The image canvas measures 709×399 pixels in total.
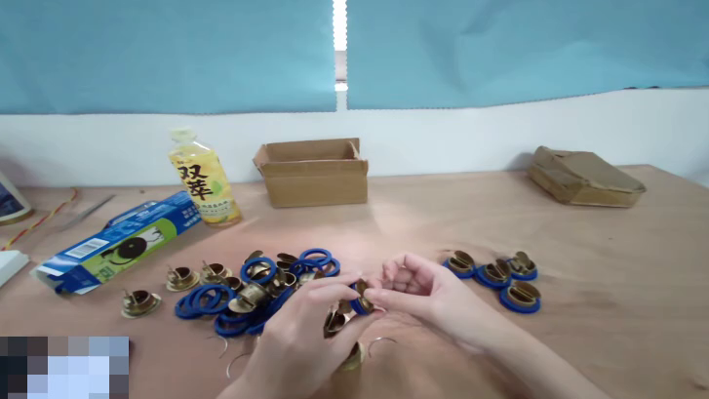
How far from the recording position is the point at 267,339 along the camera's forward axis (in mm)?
215

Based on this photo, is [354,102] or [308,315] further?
[354,102]

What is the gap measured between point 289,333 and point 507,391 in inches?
8.47

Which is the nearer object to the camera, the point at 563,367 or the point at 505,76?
the point at 563,367

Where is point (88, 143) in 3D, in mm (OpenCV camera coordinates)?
(-546, -150, 634)

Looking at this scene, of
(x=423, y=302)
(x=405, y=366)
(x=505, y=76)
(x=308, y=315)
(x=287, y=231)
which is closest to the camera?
(x=308, y=315)

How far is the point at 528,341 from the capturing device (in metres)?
0.227

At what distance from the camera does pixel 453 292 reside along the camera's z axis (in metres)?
0.256

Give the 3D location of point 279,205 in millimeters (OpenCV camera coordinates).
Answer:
(-138, 15, 561)

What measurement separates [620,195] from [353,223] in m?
0.450

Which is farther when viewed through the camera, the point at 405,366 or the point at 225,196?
the point at 225,196

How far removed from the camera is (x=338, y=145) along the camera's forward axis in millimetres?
572

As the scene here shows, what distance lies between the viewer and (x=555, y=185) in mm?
569

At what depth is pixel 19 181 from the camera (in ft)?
2.139

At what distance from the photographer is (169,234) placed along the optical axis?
1.565 ft

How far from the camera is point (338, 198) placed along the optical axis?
54.3 centimetres

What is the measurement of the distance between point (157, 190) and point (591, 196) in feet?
2.714

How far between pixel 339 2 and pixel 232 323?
0.613m

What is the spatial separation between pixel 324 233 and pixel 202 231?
20.7 cm

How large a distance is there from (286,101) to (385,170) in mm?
306

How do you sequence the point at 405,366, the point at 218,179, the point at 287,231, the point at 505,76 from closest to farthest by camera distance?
1. the point at 405,366
2. the point at 218,179
3. the point at 287,231
4. the point at 505,76

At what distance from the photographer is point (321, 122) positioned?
0.671 metres

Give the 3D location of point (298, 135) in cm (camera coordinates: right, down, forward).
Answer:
(-12.0, -18.0, 65.9)
